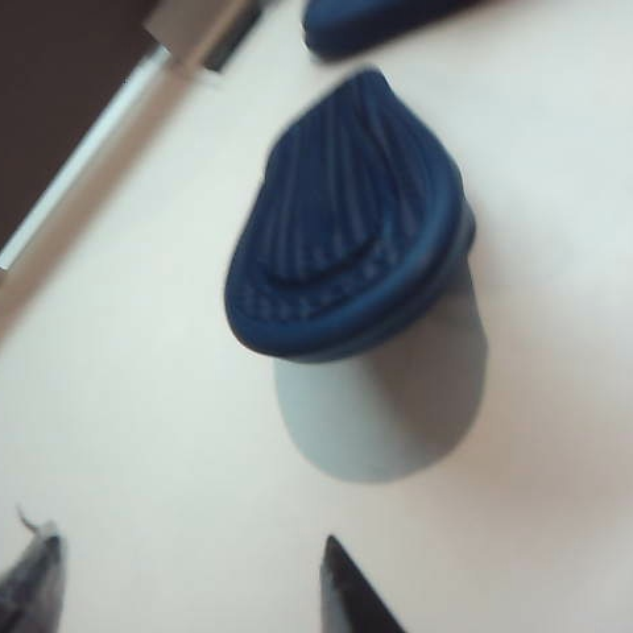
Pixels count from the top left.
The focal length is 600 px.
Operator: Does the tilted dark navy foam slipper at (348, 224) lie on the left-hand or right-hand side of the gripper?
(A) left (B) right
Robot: (B)
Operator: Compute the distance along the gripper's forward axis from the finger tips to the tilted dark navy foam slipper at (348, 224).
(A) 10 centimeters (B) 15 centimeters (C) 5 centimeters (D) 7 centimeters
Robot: (B)
